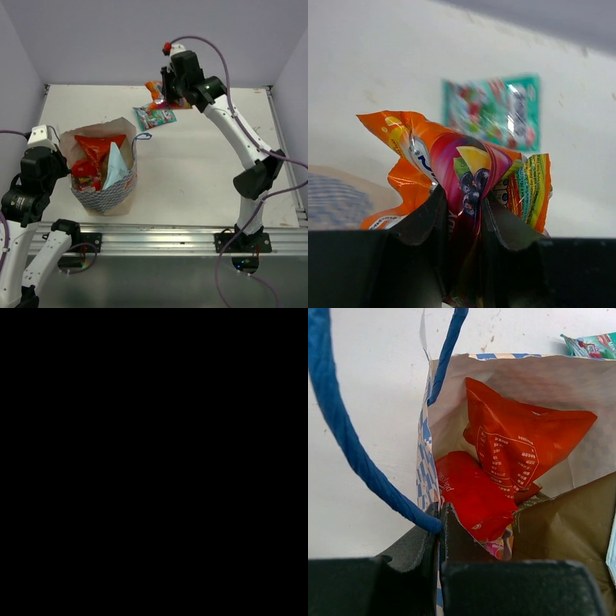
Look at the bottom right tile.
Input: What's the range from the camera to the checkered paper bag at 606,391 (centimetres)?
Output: Maybe 25.5 centimeters.
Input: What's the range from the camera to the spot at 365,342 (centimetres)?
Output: Maybe 43.3 centimeters.
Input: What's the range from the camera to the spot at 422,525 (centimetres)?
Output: Maybe 9.2 centimeters.
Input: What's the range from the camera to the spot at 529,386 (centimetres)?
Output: Maybe 23.3 centimeters.
